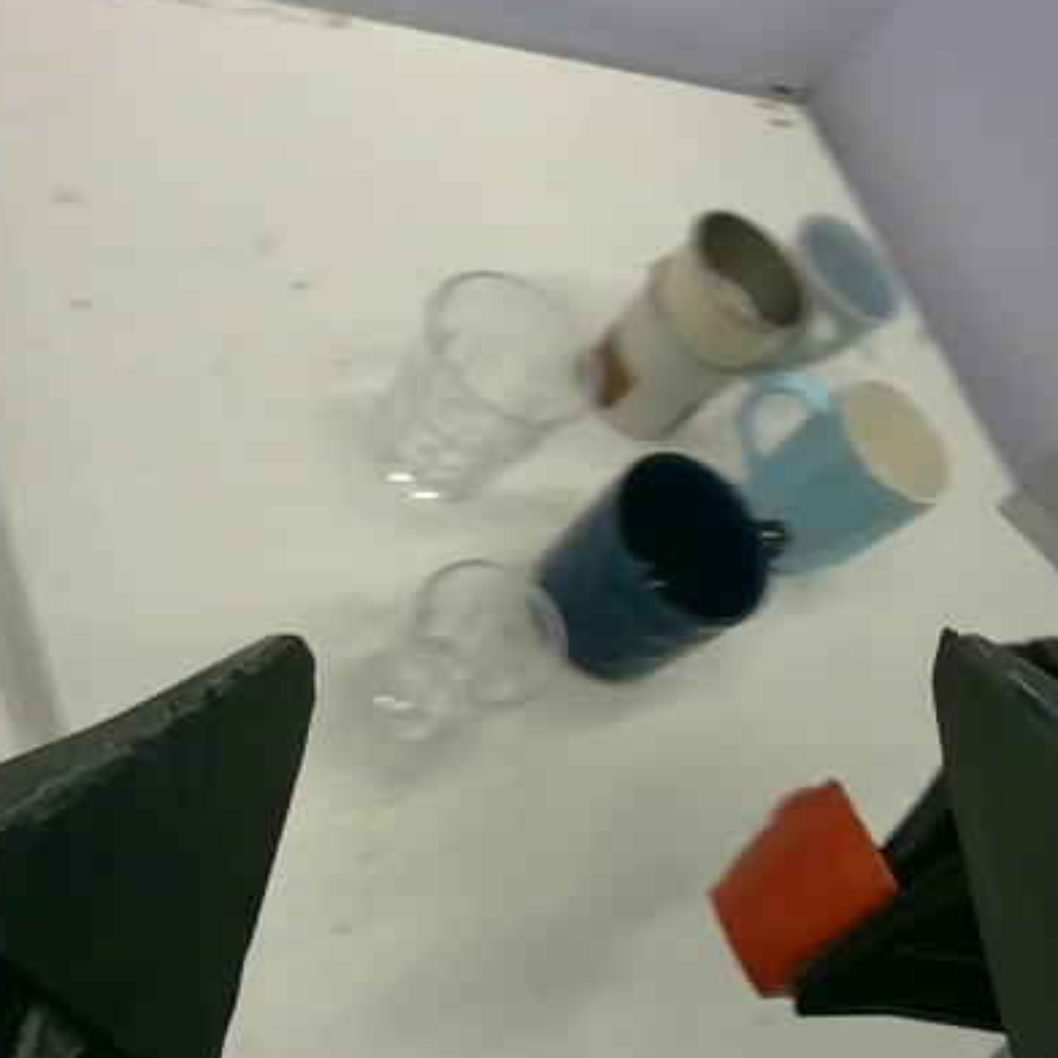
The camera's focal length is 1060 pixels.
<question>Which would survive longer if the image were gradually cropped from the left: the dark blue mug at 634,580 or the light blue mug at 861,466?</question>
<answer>The light blue mug.</answer>
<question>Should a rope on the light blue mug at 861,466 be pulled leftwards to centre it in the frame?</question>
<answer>Yes.</answer>
